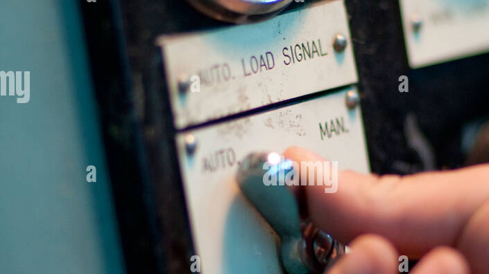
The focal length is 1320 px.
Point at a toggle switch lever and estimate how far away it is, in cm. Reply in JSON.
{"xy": [286, 214], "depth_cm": 35.0}
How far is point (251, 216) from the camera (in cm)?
35.4
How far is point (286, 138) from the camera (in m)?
0.363
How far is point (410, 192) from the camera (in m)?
0.348
